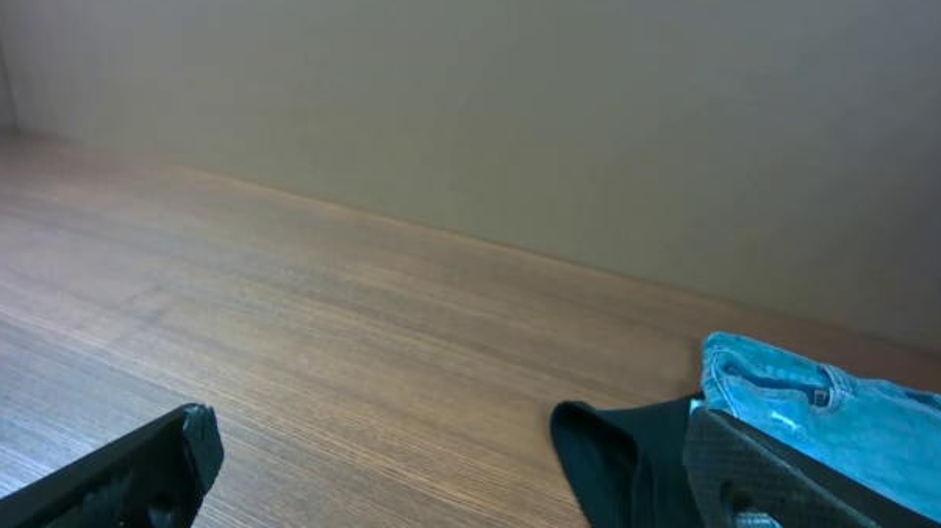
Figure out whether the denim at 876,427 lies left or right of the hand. Right, as far as I can tell.
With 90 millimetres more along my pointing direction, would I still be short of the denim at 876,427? Yes.
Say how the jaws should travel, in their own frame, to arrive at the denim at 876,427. Go 293 millimetres right, 190 millimetres down and 196 millimetres forward.
